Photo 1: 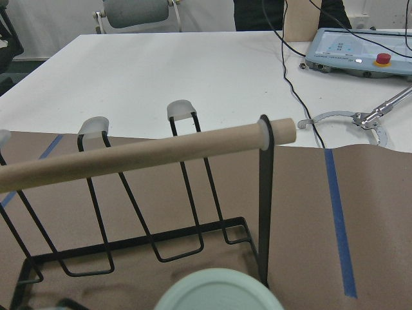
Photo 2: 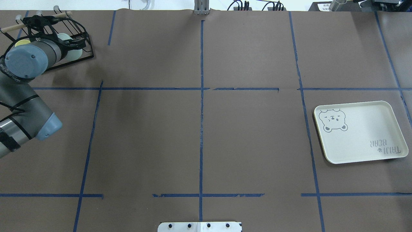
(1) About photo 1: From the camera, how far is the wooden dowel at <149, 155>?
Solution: around 15.3 centimeters
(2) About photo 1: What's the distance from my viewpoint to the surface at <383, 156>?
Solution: around 37.5 centimeters
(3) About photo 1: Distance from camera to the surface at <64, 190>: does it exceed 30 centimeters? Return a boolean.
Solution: true
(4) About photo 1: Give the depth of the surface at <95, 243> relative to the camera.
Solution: around 32.2 centimeters
